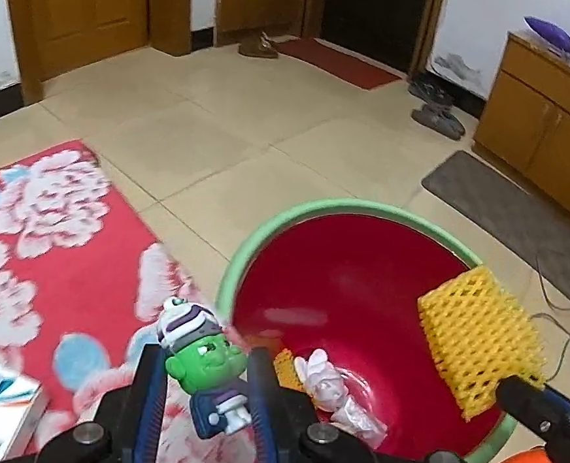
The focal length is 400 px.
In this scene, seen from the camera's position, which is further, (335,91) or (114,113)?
(335,91)

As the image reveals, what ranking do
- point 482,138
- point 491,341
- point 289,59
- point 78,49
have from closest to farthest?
point 491,341 → point 482,138 → point 78,49 → point 289,59

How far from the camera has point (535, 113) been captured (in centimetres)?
137.7

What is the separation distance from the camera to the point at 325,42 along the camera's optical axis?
2589mm

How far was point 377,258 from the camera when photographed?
1.252 feet

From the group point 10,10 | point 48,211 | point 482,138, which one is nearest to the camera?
point 48,211

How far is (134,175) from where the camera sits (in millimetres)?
1205

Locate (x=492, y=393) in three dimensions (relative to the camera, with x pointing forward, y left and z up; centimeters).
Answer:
(18.0, -11.3, -8.1)

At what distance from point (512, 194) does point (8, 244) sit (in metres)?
1.733

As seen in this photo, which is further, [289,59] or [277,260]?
[289,59]

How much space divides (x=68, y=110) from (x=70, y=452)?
1.761 metres

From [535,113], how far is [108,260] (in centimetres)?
169.8

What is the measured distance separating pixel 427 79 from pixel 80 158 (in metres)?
2.252

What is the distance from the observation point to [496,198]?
4.780ft

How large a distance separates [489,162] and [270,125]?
3.324 feet

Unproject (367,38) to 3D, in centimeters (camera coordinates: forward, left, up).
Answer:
(244.8, -59.3, 128.2)

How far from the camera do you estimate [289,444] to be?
0.074 metres

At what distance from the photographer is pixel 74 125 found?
139.6 centimetres

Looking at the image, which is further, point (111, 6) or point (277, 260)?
point (111, 6)

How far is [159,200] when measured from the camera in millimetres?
1136

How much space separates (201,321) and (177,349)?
1.1 cm

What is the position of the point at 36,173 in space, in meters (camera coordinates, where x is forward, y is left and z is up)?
(0.315, 0.224, 0.057)

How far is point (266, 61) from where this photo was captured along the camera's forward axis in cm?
211.3
